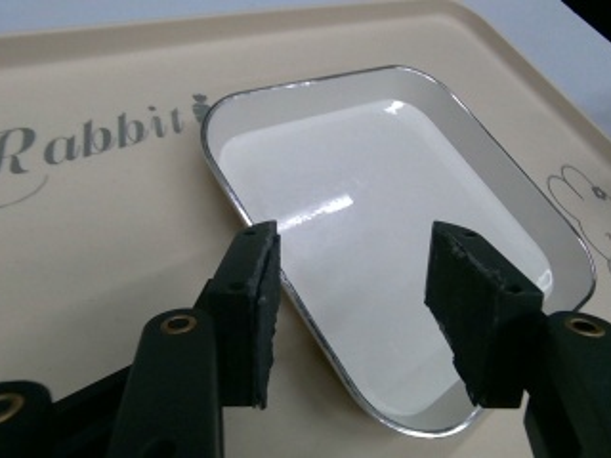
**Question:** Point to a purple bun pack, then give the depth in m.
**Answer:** There isn't a purple bun pack in this view.

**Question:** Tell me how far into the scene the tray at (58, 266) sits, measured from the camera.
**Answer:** 0.143 m.

